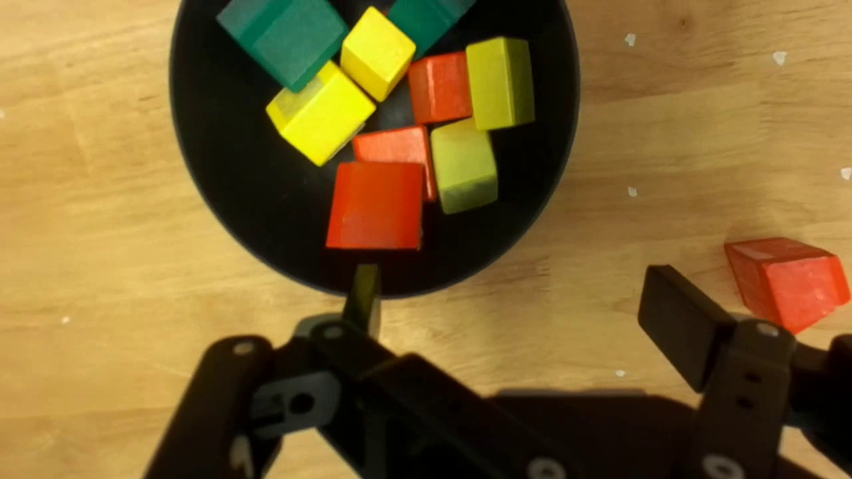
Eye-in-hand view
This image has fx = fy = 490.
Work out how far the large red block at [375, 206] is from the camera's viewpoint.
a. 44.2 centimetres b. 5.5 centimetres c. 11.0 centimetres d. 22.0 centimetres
d. 22.0 centimetres
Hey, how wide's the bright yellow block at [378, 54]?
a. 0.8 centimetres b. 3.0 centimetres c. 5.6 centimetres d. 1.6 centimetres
b. 3.0 centimetres
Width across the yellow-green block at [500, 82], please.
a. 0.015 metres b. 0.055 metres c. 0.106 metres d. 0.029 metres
d. 0.029 metres
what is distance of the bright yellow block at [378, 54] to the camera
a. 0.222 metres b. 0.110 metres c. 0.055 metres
a. 0.222 metres
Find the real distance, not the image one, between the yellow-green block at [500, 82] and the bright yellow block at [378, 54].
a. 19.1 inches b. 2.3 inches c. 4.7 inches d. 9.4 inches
b. 2.3 inches
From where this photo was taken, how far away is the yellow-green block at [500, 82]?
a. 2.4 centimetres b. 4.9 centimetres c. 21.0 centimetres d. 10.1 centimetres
c. 21.0 centimetres
